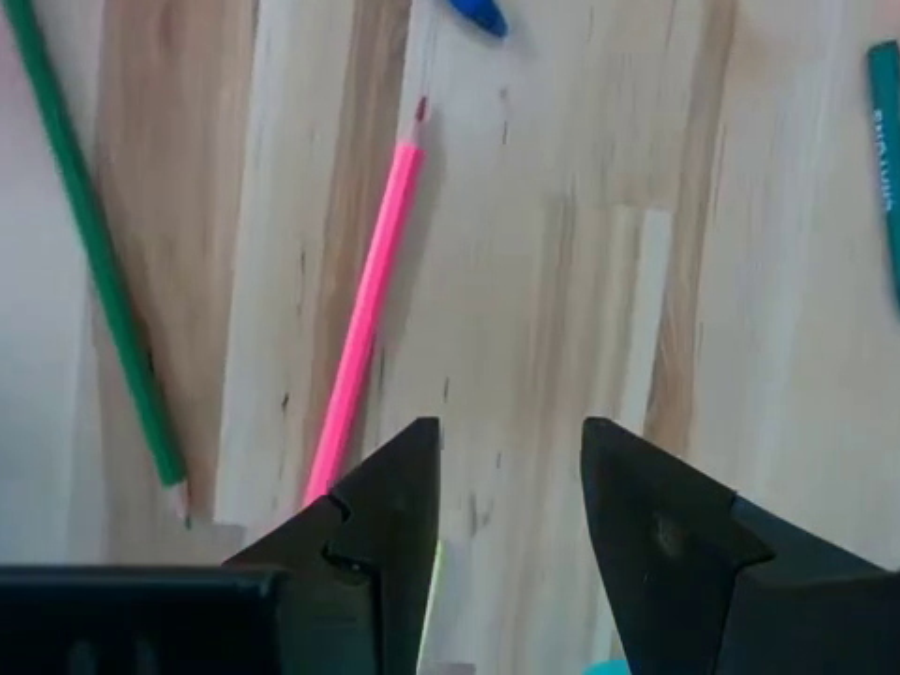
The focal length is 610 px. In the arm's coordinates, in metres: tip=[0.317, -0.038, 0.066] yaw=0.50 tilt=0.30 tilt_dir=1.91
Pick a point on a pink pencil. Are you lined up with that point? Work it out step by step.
Pink pencil: at (405, 167)
Going straight down, the gripper lands at: (485, 389)
Error right in the image ~ -0.024 m
Error up in the image ~ 0.067 m
Image right, in the arm's axes = (cos(yaw), sin(yaw)) = (cos(0.50), sin(0.50)) = (0.878, 0.479)
Image up, in the arm's axes = (-sin(yaw), cos(yaw)) = (-0.479, 0.878)
Move = error right * image right + error up * image up = -0.024 * (0.878, 0.479) + 0.067 * (-0.479, 0.878) = (-0.053, 0.047) m
Target = tip + move = (0.317, -0.038) + (-0.053, 0.047) = (0.264, 0.009) m
Length of the move = sqrt((-0.053)**2 + 0.047**2) = 0.071 m
Lined up (within 0.02 m)? 0.071 >= 0.02, so no
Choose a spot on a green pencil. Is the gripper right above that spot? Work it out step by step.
Green pencil: at (134, 375)
Going straight down, the gripper lands at: (485, 389)
Error right in the image ~ -0.106 m
Error up in the image ~ 0.006 m
Image right, in the arm's axes = (cos(yaw), sin(yaw)) = (cos(0.50), sin(0.50)) = (0.878, 0.479)
Image up, in the arm's axes = (-sin(yaw), cos(yaw)) = (-0.479, 0.878)
Move = error right * image right + error up * image up = -0.106 * (0.878, 0.479) + 0.006 * (-0.479, 0.878) = (-0.096, -0.046) m
Target = tip + move = (0.317, -0.038) + (-0.096, -0.046) = (0.221, -0.084) m
Length of the move = sqrt((-0.096)**2 + (-0.046)**2) = 0.106 m
Lined up (within 0.02 m)? 0.106 >= 0.02, so no
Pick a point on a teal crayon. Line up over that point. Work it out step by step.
Teal crayon: at (893, 141)
Going straight down, the gripper lands at: (485, 389)
Error right in the image ~ 0.129 m
Error up in the image ~ 0.078 m
Image right, in the arm's axes = (cos(yaw), sin(yaw)) = (cos(0.50), sin(0.50)) = (0.878, 0.479)
Image up, in the arm's axes = (-sin(yaw), cos(yaw)) = (-0.479, 0.878)
Move = error right * image right + error up * image up = 0.129 * (0.878, 0.479) + 0.078 * (-0.479, 0.878) = (0.076, 0.130) m
Target = tip + move = (0.317, -0.038) + (0.076, 0.130) = (0.393, 0.092) m
Length of the move = sqrt(0.076**2 + 0.130**2) = 0.151 m
Lined up before moving (within 0.02 m)? 0.151 >= 0.02, so no
